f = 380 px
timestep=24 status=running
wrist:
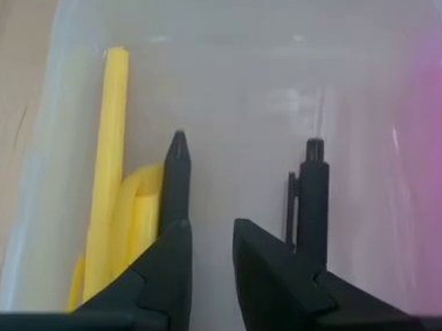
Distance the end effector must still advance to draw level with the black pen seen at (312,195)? about 3.4 cm
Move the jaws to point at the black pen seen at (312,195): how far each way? 4.0 cm right, then 0.2 cm up
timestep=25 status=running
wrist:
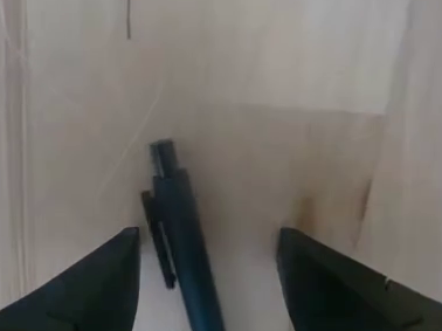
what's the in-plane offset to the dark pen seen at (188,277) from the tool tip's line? 0.7 cm left, then 0.3 cm down
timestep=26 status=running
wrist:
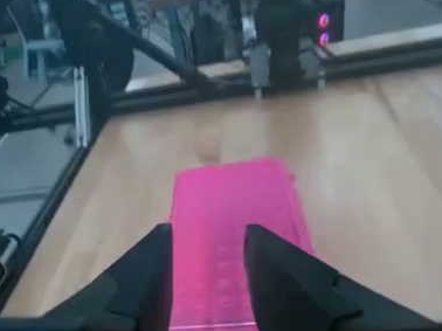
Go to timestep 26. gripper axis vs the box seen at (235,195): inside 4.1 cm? no
